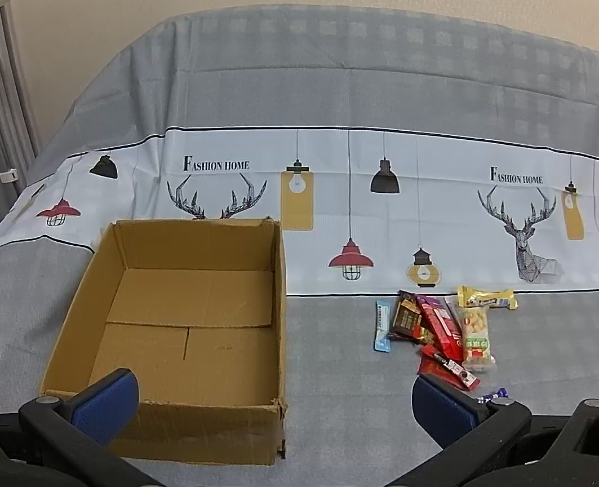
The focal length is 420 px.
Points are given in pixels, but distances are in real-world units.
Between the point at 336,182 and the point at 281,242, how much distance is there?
21.0cm

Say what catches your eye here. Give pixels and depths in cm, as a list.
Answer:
- covered sofa (336, 83): 78.5 cm
- blue-and-white bar (382, 328): 66.1 cm
- open cardboard box (178, 342): 59.0 cm
- yellow packet (487, 299): 69.6 cm

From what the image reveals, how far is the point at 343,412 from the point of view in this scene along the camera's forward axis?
21.21 inches

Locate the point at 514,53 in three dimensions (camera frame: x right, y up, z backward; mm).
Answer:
(468, 418, -766)

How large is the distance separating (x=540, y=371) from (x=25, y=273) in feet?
2.62

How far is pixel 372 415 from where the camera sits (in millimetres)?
533

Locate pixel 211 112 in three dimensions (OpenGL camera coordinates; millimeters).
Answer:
(-168, 257, -784)

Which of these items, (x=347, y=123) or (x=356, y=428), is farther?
(x=347, y=123)

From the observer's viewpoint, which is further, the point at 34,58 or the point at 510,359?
the point at 34,58

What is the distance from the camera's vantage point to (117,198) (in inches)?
28.20

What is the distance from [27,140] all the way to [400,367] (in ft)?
3.74

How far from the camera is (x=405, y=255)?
766 mm

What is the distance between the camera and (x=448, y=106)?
79.2cm

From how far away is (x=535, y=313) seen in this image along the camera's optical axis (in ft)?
2.25

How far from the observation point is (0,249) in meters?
0.53

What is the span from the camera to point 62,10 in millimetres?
868

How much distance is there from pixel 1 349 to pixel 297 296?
0.48 meters
